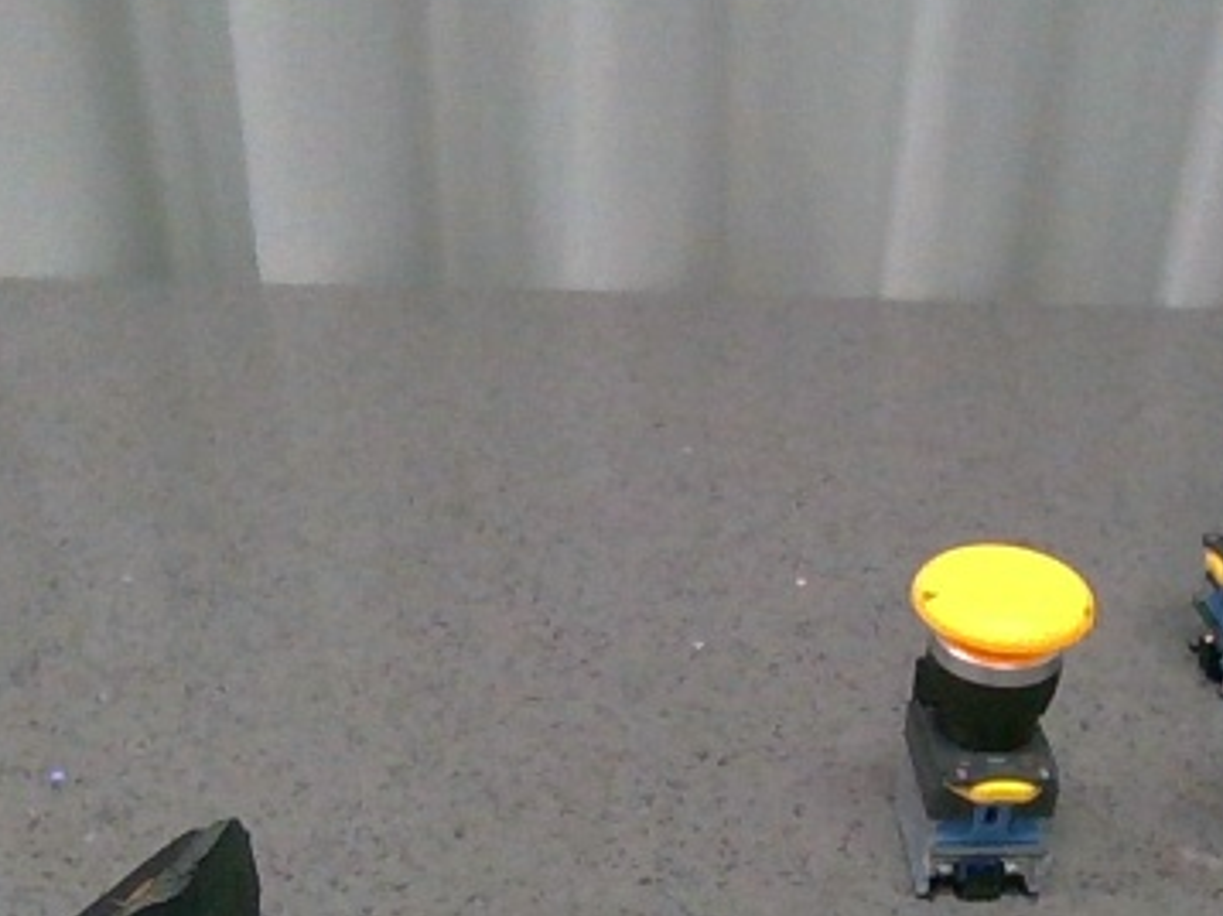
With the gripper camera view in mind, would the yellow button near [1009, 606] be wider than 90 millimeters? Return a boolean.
false

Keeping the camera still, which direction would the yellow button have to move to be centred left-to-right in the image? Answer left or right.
left

